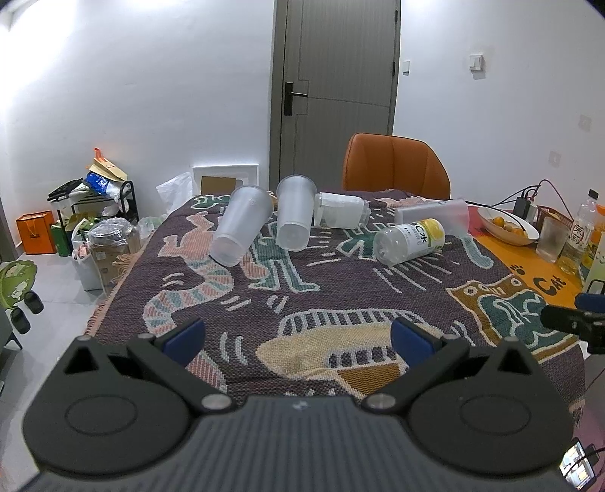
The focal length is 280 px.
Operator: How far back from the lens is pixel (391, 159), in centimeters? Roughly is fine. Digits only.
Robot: 101
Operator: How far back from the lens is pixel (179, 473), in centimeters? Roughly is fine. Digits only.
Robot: 4
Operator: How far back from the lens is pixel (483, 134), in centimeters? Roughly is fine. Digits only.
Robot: 100
